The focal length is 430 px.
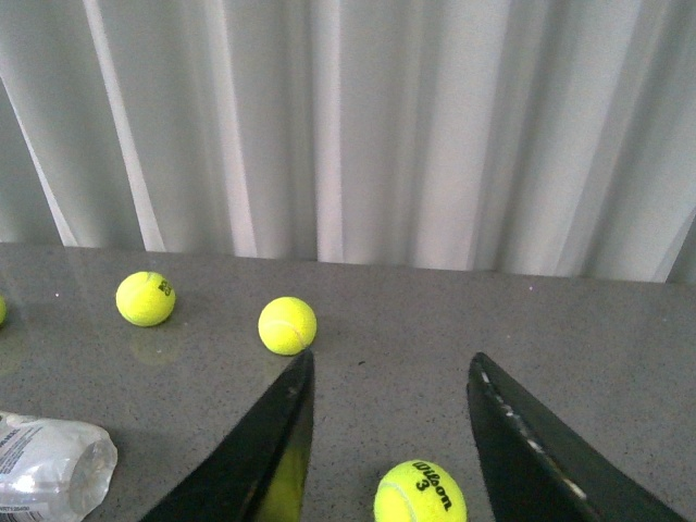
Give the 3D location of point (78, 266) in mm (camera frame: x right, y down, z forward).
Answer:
(-424, 1, 675)

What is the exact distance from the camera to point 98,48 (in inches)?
21.57

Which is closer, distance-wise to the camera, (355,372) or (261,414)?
(261,414)

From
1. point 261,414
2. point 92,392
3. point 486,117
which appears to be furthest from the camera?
point 486,117

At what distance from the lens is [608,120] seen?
56.6 cm

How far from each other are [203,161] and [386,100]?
294mm

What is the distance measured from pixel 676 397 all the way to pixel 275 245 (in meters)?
0.563

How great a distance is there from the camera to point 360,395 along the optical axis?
1.516 ft

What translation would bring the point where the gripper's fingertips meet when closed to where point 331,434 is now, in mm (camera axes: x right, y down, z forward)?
(-25, 140, 317)

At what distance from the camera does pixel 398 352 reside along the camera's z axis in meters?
0.520

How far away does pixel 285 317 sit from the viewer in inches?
19.06

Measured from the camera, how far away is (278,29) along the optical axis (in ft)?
1.821

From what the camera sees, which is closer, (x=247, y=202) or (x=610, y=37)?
(x=610, y=37)

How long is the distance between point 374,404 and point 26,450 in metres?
0.298

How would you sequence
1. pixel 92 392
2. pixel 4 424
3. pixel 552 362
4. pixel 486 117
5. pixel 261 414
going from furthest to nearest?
pixel 486 117 → pixel 552 362 → pixel 92 392 → pixel 4 424 → pixel 261 414

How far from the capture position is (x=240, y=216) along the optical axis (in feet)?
2.213

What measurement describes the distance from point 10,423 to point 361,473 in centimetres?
29.2

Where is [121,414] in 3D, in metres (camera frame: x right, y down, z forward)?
(-0.229, 0.150, 0.432)

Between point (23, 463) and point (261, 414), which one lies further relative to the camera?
point (23, 463)

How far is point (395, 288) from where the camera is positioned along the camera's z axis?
647 millimetres

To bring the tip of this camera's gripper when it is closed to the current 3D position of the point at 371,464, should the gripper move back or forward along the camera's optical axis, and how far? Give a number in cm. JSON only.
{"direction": "forward", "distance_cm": 28.8}

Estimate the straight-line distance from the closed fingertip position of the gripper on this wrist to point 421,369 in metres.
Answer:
0.415

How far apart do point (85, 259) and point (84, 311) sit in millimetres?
155

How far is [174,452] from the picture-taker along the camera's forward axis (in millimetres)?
395

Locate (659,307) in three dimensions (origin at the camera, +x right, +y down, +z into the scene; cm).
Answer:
(44.8, 5.9, 61.8)

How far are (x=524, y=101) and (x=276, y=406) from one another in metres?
0.620

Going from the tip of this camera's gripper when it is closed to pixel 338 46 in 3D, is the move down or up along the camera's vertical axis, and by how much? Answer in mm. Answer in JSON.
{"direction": "up", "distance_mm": 291}
